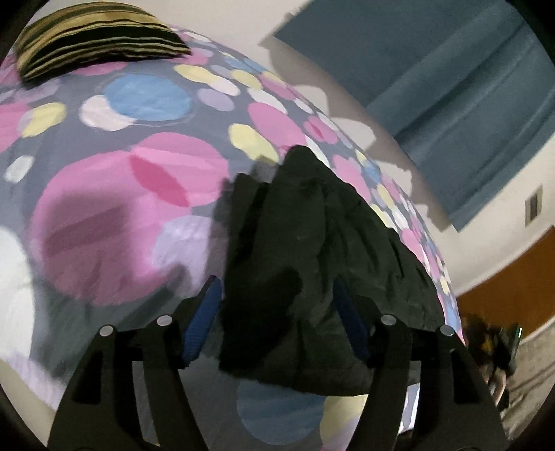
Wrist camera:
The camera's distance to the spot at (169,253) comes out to 148 mm.
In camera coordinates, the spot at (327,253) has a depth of 179 mm.
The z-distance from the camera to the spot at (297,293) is 137 mm.
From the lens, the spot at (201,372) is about 113 mm away.
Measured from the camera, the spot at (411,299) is 206 mm away.
